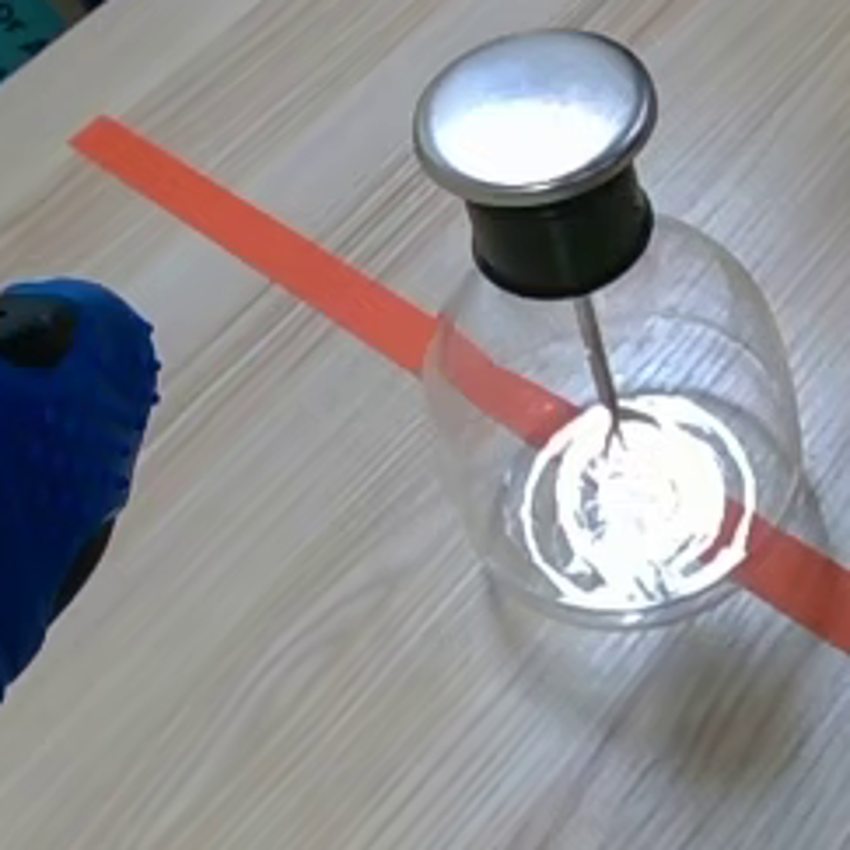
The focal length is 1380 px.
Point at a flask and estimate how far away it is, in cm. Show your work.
Pixel: (606, 369)
Opposite edges: (426, 369), (755, 287)
Size in pixels = √((755 − 426)² + (369 − 287)²) = 339 px
True size ≈ 8.2 cm
Depth = focal length × true size / size in pixels = 1380 × 8.2 / 339 = 33.4 cm
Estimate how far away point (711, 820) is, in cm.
33.1
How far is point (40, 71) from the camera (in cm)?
58.5
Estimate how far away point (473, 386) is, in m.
0.325
